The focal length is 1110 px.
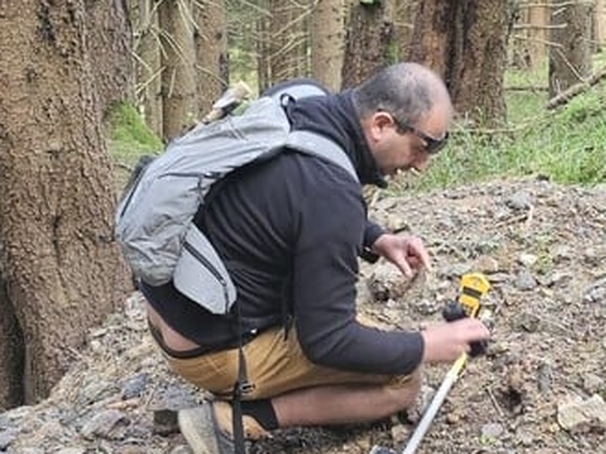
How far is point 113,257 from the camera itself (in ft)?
17.0

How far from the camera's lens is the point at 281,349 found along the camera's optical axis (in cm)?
367

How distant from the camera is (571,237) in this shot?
16.3 feet

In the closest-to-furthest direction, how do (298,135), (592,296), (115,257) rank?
1. (298,135)
2. (592,296)
3. (115,257)

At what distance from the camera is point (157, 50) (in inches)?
419

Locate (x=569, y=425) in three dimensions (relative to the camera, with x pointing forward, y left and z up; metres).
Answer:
(3.70, -0.92, -0.68)

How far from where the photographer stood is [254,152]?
330 centimetres

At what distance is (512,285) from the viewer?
4.58 metres

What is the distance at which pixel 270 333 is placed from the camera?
3.66m

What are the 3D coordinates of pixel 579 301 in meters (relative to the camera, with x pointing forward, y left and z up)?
(4.31, -1.10, -0.30)

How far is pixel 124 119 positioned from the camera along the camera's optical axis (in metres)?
8.57

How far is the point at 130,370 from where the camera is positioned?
185 inches

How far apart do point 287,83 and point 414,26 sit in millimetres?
4600

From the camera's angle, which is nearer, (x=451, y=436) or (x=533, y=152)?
(x=451, y=436)

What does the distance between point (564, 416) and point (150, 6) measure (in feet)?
24.4

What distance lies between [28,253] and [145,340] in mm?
616

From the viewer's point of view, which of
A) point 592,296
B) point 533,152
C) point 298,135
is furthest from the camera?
point 533,152

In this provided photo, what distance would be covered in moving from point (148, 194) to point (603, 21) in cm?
1609

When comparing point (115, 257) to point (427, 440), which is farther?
point (115, 257)

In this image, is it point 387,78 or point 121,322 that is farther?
point 121,322

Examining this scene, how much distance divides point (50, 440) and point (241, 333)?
1101mm

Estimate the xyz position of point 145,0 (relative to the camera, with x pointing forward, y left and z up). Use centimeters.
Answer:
(1042, 138, 202)

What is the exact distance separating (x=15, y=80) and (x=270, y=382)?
181cm
